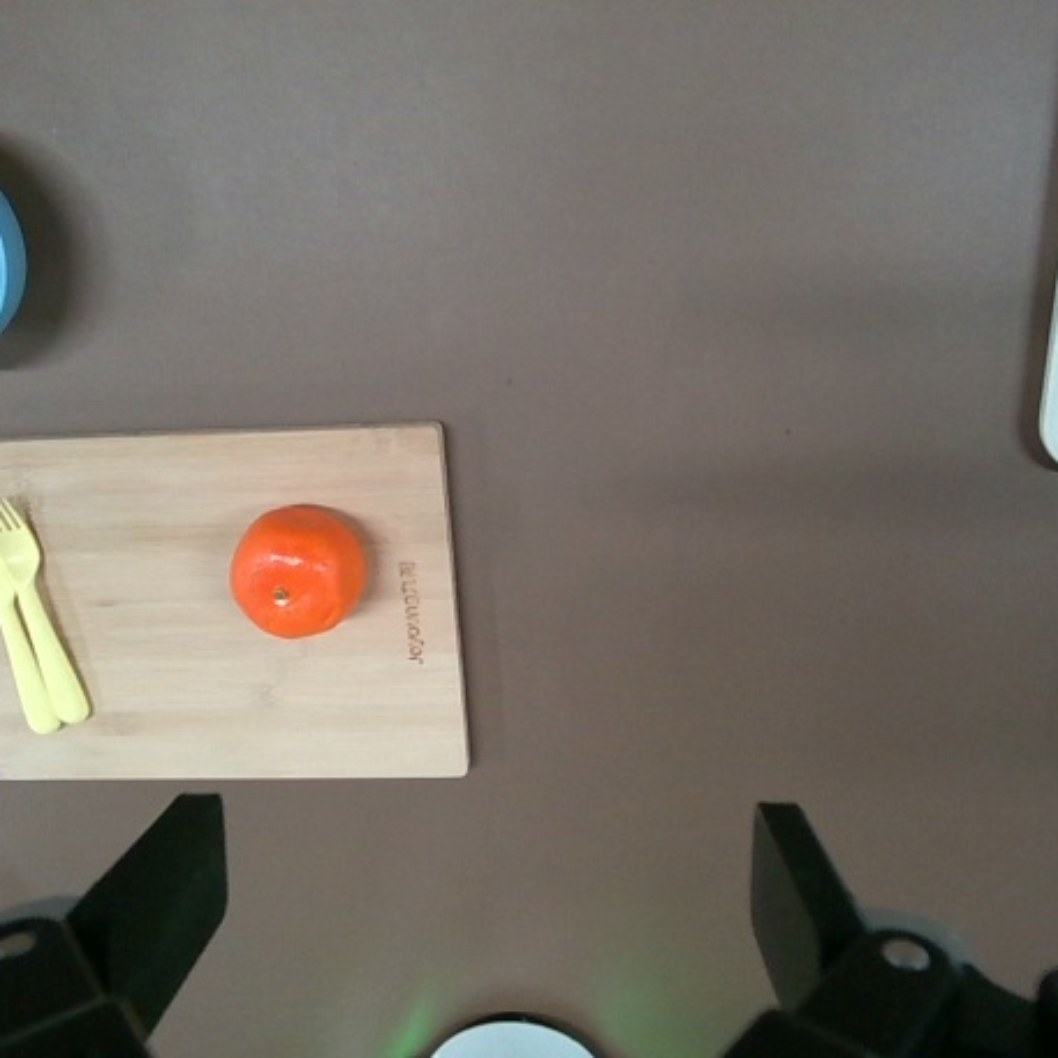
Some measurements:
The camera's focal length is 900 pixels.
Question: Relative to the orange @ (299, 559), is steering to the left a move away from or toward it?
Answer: toward

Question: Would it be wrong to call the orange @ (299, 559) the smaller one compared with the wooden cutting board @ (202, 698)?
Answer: no

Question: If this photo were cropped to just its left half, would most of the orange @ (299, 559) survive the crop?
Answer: yes

